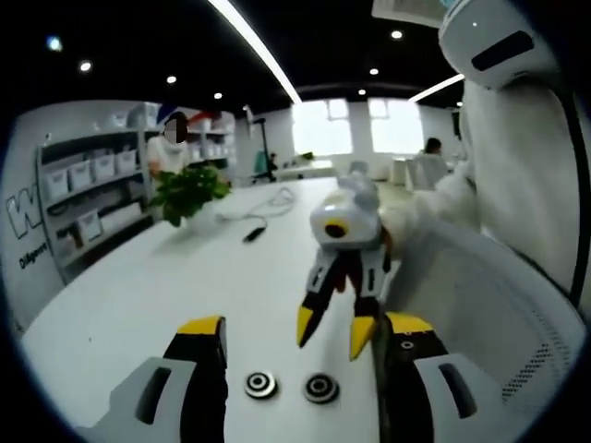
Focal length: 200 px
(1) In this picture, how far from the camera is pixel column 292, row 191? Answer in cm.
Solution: 139.6 centimetres
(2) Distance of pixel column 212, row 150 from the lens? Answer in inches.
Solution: 139.1 inches
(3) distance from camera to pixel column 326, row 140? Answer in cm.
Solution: 494.9 centimetres
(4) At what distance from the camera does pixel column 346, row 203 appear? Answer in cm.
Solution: 20.0 centimetres
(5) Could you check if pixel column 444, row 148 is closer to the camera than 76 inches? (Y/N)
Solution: N
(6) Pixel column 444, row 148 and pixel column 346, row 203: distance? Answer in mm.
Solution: 6445 millimetres
